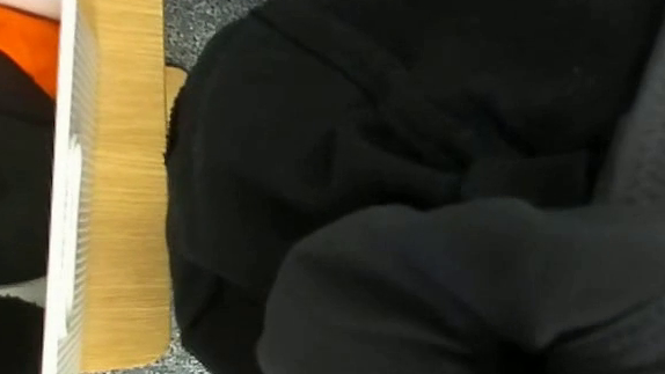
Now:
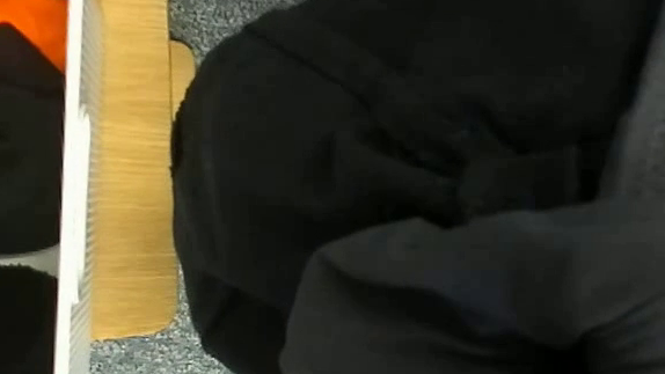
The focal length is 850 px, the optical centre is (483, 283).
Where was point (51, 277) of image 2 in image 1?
[38, 307]
